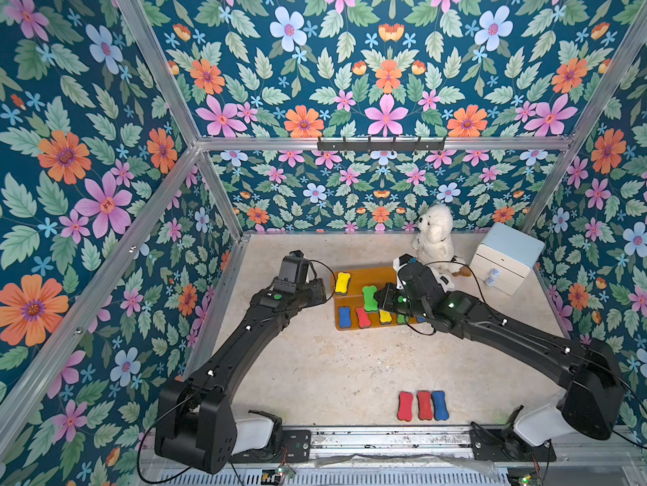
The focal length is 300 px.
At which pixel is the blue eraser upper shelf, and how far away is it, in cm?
(441, 411), 78.8 cm
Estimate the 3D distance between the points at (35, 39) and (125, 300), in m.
0.518
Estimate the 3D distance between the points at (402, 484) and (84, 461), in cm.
67.4
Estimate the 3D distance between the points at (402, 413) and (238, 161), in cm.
94.0
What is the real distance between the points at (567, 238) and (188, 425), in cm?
114.4
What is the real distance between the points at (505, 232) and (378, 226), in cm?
48.2
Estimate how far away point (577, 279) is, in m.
0.966
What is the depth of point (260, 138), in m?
0.957
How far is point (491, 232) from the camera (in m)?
1.013
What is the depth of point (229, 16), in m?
0.715
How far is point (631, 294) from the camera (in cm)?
77.5
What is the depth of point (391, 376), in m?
0.866
